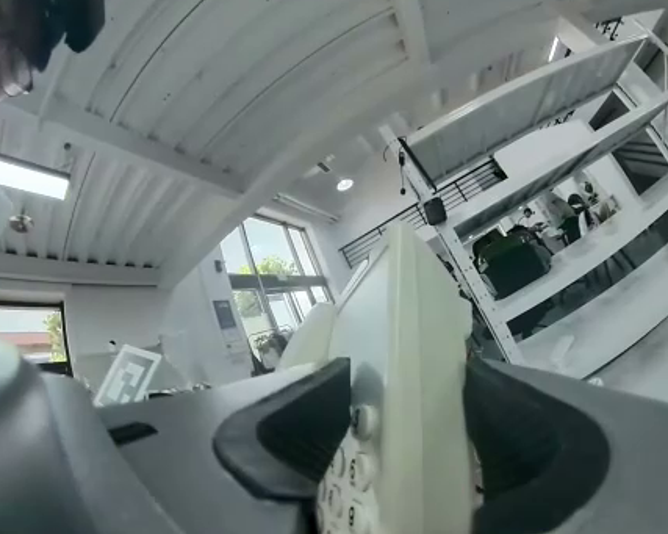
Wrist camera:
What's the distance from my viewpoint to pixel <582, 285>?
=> around 1.80 metres
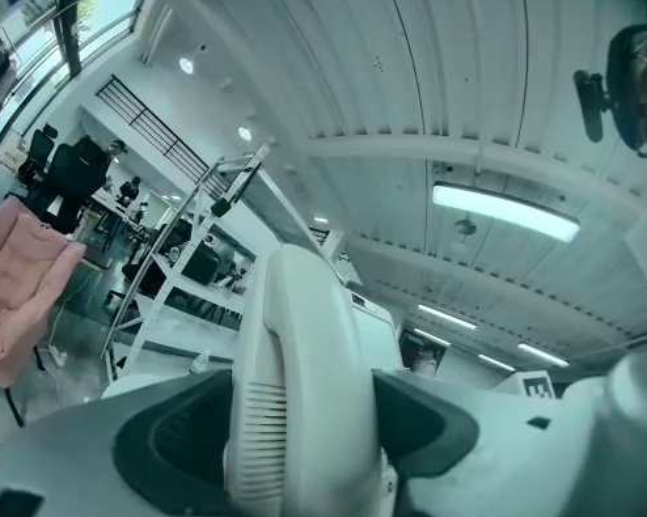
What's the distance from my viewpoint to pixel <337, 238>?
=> around 3.14 metres
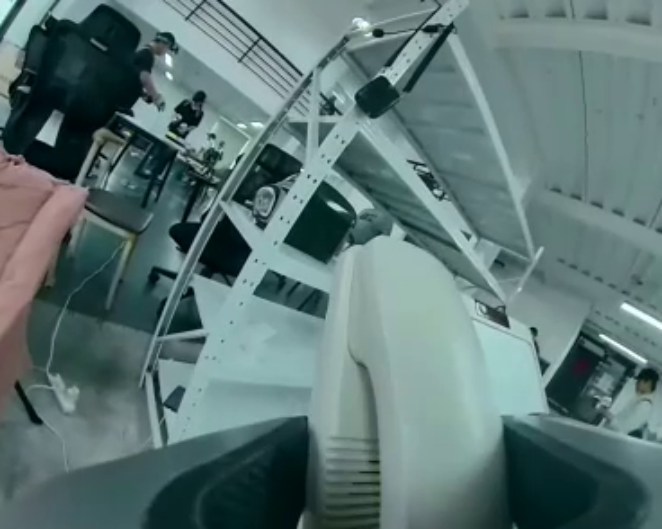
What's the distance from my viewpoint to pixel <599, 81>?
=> around 0.99 metres
